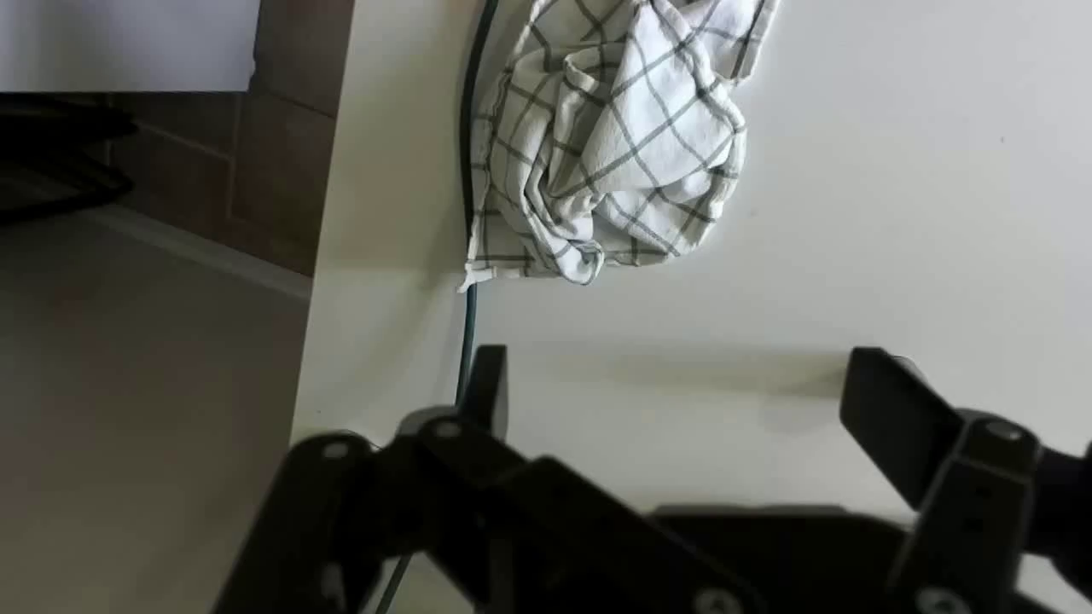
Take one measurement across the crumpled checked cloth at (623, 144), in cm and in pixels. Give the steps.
Physical size ~ 22.0 cm
Opposite edges: (460, 144), (746, 144)
Size in the image = 746 - 460 = 286 px
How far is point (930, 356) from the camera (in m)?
0.48
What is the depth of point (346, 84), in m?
0.52
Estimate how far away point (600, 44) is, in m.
0.43
